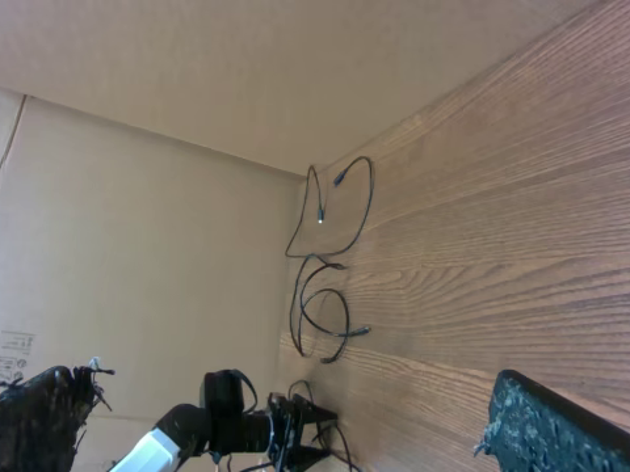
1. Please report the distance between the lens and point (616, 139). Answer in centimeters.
39.3 centimetres
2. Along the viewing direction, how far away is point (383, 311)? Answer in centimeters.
66.6 centimetres
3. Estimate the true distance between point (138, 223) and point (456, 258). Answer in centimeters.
69.9 centimetres
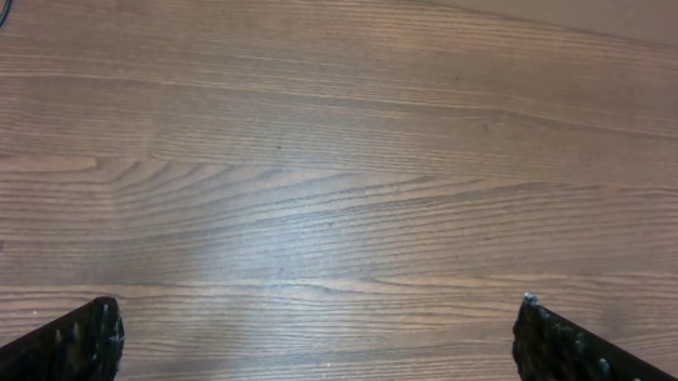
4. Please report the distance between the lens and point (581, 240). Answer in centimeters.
54.7 centimetres
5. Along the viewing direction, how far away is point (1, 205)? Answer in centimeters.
35.9 centimetres
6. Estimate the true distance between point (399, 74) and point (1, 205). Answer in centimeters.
45.3 centimetres
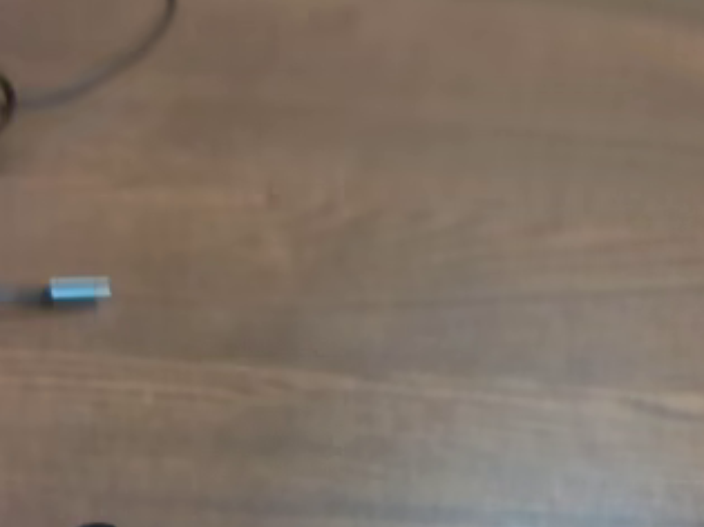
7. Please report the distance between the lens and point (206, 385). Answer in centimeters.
38.6 centimetres
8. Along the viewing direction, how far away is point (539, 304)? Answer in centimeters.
41.4 centimetres
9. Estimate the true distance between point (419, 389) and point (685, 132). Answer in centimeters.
29.7 centimetres
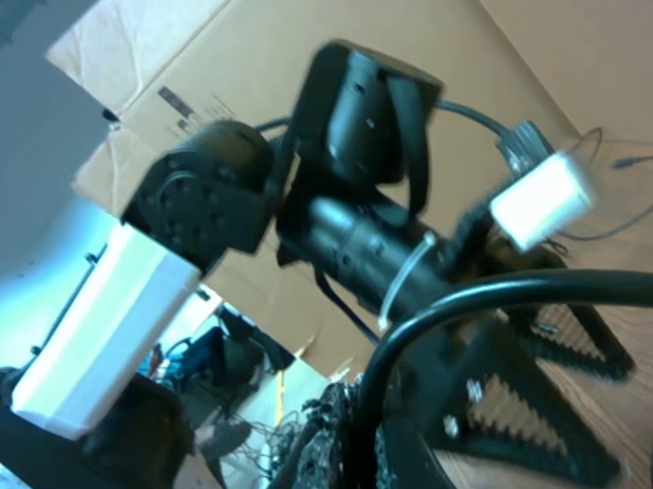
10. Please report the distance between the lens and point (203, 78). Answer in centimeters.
87.4 centimetres
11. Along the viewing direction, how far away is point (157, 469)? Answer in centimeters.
36.3 centimetres
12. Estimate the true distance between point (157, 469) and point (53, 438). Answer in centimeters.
7.6 centimetres
